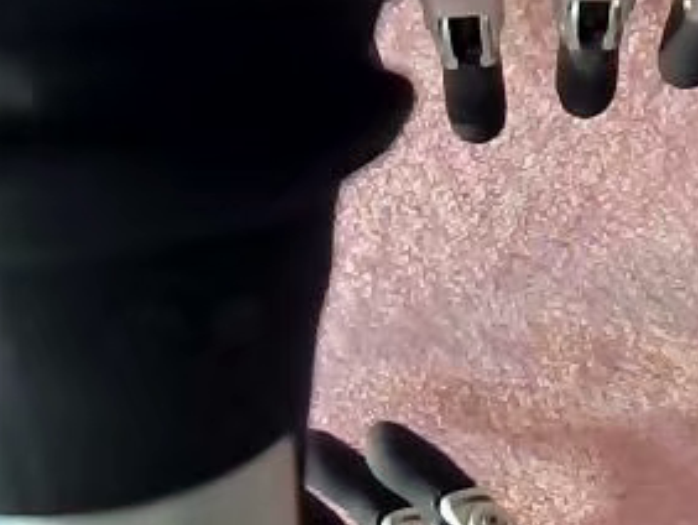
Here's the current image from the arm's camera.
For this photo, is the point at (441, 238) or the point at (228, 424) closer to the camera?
point at (228, 424)

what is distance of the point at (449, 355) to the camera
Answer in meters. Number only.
0.252

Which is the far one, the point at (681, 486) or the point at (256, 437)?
point at (681, 486)

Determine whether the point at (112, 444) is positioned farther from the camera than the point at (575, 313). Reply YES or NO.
NO.

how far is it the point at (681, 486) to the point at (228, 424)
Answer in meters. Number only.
0.231

